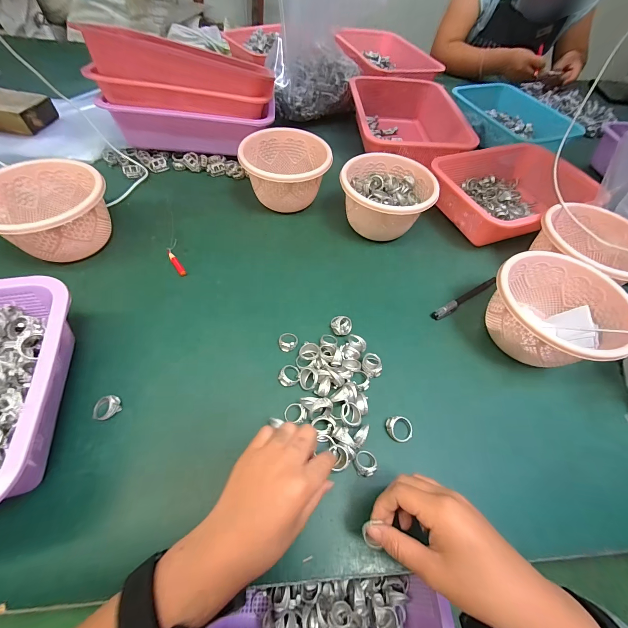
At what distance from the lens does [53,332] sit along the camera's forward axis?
26.7 cm

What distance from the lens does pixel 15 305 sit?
304 mm

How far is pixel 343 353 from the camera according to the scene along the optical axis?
1.166ft

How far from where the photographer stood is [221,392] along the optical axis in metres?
0.332

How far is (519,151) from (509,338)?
478mm

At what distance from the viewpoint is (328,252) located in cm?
46.6

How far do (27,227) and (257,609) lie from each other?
20.61 inches

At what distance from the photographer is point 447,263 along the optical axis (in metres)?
0.478

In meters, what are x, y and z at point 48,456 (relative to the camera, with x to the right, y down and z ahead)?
(-0.257, 0.137, 0.277)

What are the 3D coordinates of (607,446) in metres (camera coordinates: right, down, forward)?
(0.338, 0.153, 0.330)

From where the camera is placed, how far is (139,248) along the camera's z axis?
0.444 meters

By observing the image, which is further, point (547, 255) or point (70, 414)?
point (547, 255)

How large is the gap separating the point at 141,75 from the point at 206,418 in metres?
0.559

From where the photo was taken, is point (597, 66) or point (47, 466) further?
point (597, 66)

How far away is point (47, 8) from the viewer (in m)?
1.313

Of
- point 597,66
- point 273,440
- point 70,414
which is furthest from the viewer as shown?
point 597,66

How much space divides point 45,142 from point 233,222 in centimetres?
45.8

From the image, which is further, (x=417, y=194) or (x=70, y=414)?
(x=417, y=194)

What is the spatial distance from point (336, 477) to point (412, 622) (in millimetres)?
194

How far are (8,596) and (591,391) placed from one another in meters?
0.615

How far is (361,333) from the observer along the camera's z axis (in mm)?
397

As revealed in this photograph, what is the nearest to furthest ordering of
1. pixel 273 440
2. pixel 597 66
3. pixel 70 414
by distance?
pixel 273 440 → pixel 70 414 → pixel 597 66

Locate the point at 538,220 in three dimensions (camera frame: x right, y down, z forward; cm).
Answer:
(33.5, -13.9, 42.9)
